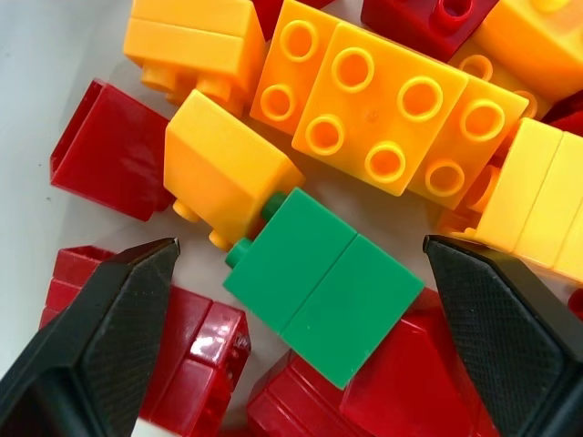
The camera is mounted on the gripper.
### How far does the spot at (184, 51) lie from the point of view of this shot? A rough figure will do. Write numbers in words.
Nine centimetres

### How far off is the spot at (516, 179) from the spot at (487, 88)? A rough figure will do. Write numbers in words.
Two centimetres

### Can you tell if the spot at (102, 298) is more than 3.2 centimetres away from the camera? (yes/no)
Yes

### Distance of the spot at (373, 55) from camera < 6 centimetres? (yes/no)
No

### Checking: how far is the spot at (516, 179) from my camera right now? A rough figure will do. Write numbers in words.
Nine centimetres

